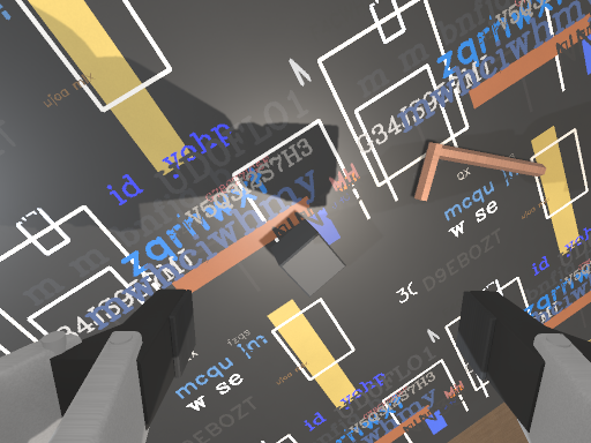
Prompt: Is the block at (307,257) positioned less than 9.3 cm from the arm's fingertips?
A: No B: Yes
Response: B

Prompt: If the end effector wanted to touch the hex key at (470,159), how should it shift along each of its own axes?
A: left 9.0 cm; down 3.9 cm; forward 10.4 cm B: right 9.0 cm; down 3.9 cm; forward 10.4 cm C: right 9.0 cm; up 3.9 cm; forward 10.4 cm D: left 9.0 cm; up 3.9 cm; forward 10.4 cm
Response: C

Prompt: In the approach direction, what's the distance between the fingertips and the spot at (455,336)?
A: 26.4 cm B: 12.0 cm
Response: B

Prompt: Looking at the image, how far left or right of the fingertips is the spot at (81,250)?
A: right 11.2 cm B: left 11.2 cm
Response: B

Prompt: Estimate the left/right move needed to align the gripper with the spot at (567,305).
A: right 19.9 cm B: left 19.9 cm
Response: A

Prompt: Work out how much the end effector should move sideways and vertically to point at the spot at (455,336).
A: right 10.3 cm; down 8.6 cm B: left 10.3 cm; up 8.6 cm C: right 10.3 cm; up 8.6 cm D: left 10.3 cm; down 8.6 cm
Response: A

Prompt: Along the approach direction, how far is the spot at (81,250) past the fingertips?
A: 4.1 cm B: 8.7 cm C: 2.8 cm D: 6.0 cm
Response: D

